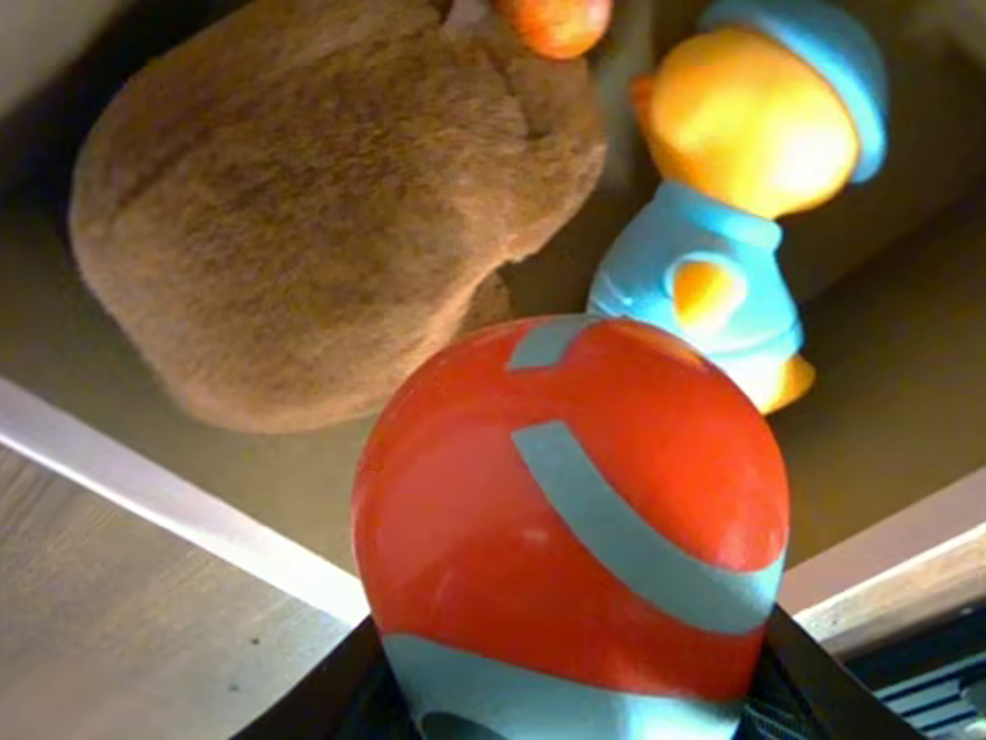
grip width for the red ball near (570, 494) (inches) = 2
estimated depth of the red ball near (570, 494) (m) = 0.07
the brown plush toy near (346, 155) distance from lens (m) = 0.12
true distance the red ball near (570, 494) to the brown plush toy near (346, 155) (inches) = 3
